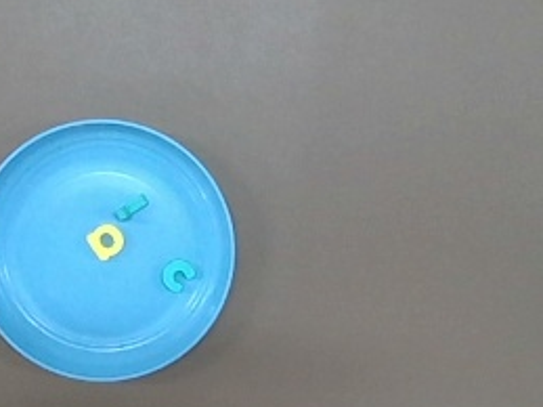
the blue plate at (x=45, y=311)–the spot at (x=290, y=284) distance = 19.2cm
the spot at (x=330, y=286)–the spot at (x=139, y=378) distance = 16.7cm
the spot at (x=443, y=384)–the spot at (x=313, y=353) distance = 10.9cm
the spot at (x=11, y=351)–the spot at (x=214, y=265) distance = 17.4cm
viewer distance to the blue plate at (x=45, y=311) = 61.0cm
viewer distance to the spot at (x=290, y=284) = 64.5cm
